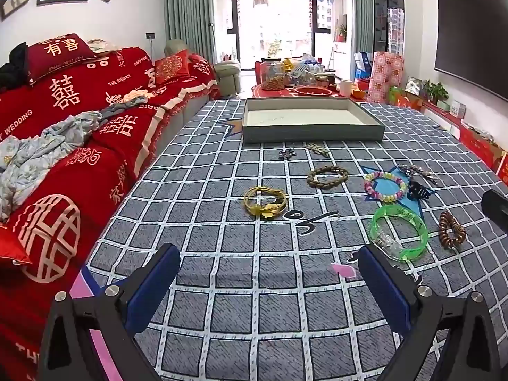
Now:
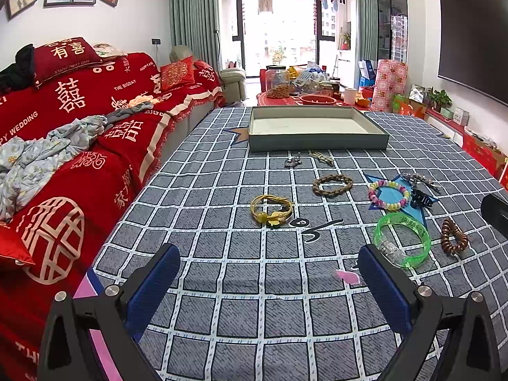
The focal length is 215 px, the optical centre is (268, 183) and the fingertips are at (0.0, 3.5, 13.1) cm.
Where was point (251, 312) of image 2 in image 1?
[245, 307]
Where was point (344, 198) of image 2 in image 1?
[339, 189]
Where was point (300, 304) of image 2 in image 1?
[294, 298]
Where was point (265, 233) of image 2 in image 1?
[259, 226]
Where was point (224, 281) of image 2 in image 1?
[217, 276]
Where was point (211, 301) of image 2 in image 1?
[204, 296]
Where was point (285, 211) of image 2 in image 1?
[279, 203]
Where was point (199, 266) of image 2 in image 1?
[192, 260]
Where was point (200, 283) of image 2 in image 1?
[193, 278]
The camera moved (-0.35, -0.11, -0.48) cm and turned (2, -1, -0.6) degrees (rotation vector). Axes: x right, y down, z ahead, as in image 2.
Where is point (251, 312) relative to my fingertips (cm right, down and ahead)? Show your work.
In image 1: (245, 307)
Lens distortion: too large to triangulate
Estimated depth ≈ 16.0 cm
Right of the camera ≈ -1.5 cm
Down from the camera ≈ 11.0 cm
From the fingertips = (right, down, depth) - fingertips = (-1.5, 11.0, 16.0) - (0.0, 3.5, 13.1) = (-1.5, 7.5, 2.9) cm
Is that point where the fingertips would close? no
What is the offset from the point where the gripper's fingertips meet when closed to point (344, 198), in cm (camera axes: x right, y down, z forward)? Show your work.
In image 1: (339, 189)
Lens distortion: small
With the camera's turn undone = (339, 189) rotated by (-2, 1, 0.6) degrees = (343, 197)
Disparity in x = 343 - 344 = -1 px, too small to triangulate
Estimated depth ≈ 28.5 cm
Right of the camera ≈ 10.5 cm
Down from the camera ≈ 2.0 cm
From the fingertips = (right, down, depth) - fingertips = (10.5, 2.0, 28.5) - (0.0, 3.5, 13.1) = (10.5, -1.5, 15.4) cm
Is that point where the fingertips would close? no
